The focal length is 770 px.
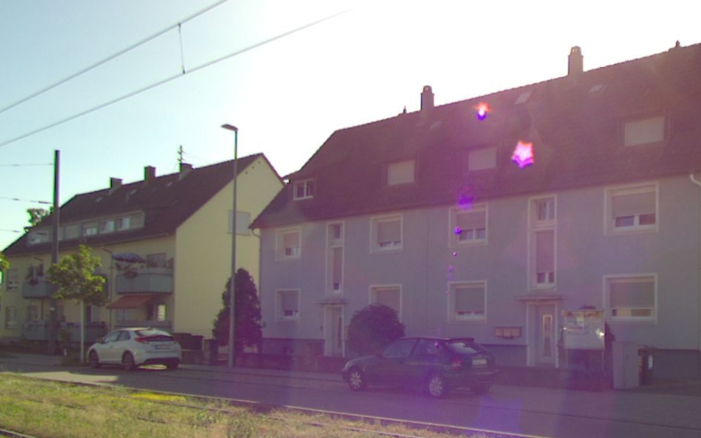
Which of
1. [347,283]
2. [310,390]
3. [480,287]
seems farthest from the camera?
[347,283]

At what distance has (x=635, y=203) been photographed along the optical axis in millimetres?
23857

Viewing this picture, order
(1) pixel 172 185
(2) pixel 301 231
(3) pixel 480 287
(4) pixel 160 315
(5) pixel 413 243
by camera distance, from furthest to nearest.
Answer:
(1) pixel 172 185 > (4) pixel 160 315 > (2) pixel 301 231 > (5) pixel 413 243 > (3) pixel 480 287

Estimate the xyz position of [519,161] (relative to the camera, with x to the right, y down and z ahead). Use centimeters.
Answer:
(626, -208, 2832)

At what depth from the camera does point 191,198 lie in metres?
48.2

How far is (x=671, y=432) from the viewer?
11386mm

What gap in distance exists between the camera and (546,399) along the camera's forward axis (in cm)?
1613

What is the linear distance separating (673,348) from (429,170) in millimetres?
13213

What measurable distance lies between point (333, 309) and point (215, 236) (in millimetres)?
14410

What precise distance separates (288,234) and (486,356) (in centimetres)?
2130

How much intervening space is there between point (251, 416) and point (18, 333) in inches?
2045

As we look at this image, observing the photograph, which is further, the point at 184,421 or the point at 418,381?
the point at 418,381

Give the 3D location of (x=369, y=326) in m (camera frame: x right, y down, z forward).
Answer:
(0.67, 3.64, 26.77)

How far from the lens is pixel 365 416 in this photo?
1288 centimetres

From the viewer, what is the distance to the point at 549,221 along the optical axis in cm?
2622

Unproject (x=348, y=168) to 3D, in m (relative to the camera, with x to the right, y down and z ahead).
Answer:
(0.02, -2.32, 37.29)

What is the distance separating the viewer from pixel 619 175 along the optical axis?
78.0 ft

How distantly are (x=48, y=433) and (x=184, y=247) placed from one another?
34.7 meters

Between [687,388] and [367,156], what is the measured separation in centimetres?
2115

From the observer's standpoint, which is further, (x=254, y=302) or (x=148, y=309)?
(x=148, y=309)

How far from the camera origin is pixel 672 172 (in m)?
22.3

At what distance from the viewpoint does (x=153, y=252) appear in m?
45.7

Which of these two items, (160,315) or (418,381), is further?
(160,315)
